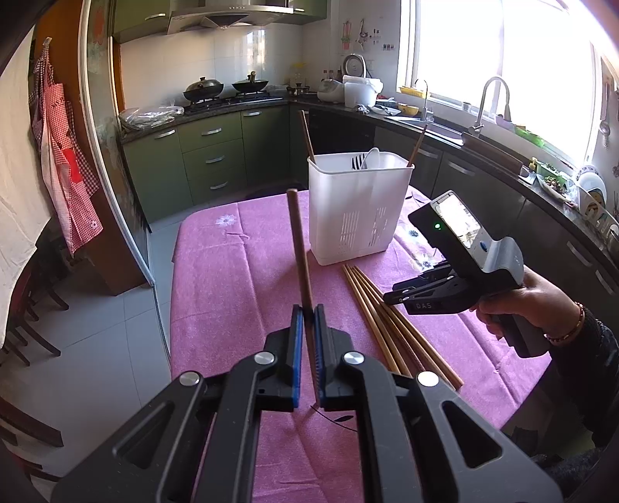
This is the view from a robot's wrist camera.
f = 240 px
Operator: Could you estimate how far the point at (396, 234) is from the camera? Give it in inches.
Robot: 17.1 in.
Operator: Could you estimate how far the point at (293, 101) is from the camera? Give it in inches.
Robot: 60.1 in.
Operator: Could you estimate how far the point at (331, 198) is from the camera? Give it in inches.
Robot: 11.2 in.
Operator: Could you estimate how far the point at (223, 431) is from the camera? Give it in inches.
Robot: 1.8 in.
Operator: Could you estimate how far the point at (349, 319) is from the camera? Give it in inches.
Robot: 11.8 in.
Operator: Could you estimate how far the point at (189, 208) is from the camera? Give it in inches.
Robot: 66.8 in.
